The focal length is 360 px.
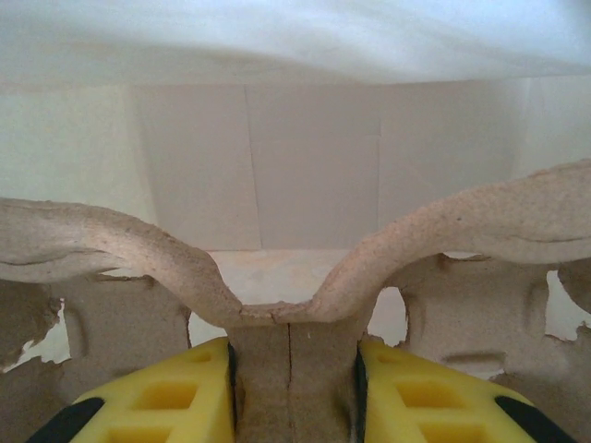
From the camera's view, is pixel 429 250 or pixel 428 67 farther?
pixel 428 67

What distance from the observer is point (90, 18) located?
193 millimetres

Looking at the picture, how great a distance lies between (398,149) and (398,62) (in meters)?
0.044

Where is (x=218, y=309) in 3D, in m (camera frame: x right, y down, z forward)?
(-0.014, 0.017, 0.070)

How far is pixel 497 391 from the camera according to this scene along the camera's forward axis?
0.063 m

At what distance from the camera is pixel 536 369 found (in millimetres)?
98

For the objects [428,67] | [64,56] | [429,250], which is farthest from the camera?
[64,56]

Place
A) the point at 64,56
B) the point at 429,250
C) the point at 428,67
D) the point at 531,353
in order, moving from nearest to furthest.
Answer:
the point at 429,250 → the point at 531,353 → the point at 428,67 → the point at 64,56

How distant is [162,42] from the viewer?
7.58 inches

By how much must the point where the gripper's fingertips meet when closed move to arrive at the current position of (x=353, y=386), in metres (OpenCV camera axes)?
(0.012, 0.002, -0.012)

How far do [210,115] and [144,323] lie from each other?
0.137 m

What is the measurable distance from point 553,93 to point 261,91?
0.147 metres

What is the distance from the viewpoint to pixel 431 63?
0.590 ft

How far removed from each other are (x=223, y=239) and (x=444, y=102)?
14.9 centimetres

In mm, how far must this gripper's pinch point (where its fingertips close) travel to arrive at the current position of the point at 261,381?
21

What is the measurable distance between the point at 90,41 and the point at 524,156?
24.3 cm

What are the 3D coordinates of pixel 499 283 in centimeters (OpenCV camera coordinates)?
(5.3, 1.5, 9.1)

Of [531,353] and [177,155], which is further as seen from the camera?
[177,155]

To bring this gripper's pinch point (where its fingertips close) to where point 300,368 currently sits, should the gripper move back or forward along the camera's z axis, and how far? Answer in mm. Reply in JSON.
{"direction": "back", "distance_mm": 20}

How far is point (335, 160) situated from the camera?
20.3 cm

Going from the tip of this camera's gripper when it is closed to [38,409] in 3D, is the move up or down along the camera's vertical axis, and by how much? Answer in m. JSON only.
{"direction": "down", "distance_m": 0.020}

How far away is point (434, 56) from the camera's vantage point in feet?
0.586

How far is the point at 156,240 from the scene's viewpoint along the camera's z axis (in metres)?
0.071

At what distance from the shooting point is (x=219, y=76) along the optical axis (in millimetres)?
195

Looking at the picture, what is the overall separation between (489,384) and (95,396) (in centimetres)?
7.1

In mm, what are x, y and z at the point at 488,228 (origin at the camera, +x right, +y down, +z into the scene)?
(34, 1, 63)

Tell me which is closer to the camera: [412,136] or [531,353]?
[531,353]
